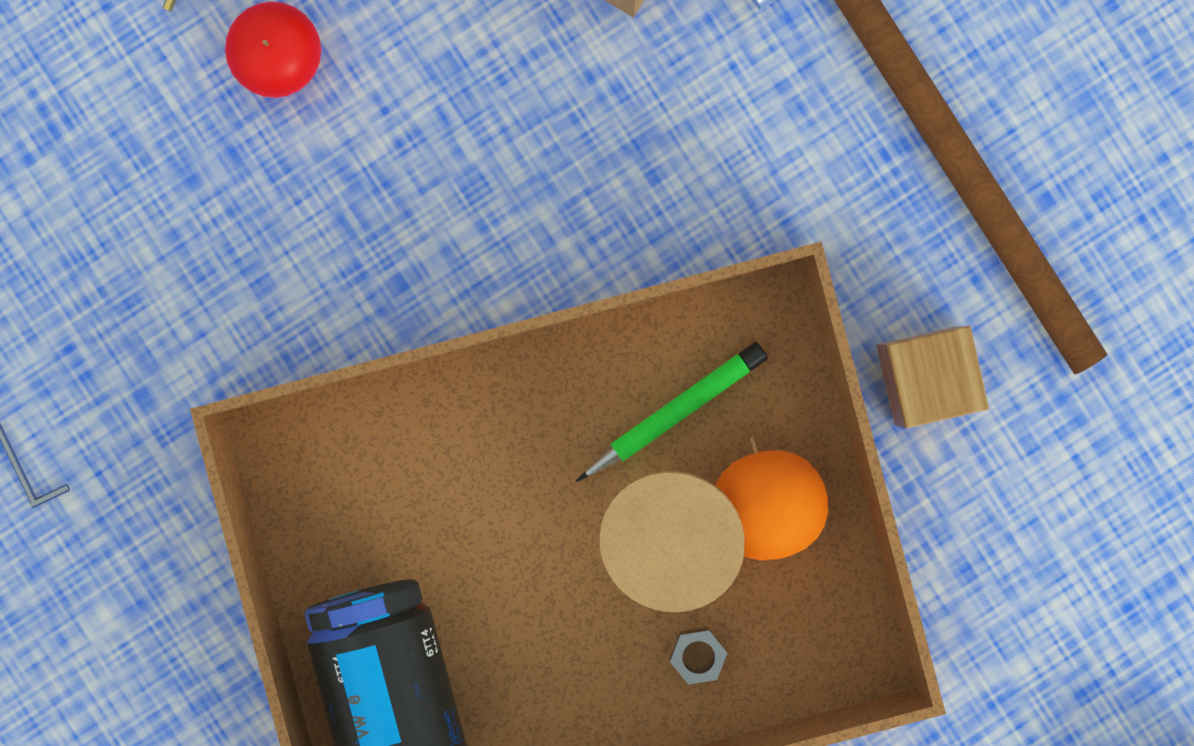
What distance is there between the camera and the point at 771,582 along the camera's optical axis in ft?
4.760

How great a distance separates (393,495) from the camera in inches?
57.08

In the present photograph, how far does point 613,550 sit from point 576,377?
4.82 inches

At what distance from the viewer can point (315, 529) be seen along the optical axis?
1.450 m

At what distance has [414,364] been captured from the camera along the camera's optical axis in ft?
4.752

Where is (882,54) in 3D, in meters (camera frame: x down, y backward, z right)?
(-0.202, -1.425, 0.181)

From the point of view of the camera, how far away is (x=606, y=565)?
1398 millimetres

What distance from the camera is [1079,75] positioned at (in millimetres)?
1449

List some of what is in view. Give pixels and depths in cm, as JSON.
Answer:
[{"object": "coaster", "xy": [672, 541], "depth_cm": 138.8}, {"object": "nut", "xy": [708, 670], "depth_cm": 143.5}]

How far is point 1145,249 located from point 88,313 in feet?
2.242

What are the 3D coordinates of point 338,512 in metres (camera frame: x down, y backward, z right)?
(0.090, -1.450, -0.167)

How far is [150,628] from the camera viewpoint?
4.771 feet

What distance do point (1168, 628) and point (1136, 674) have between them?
0.036 metres

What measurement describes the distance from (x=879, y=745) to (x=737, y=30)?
1.545 ft

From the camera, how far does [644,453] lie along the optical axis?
1449mm
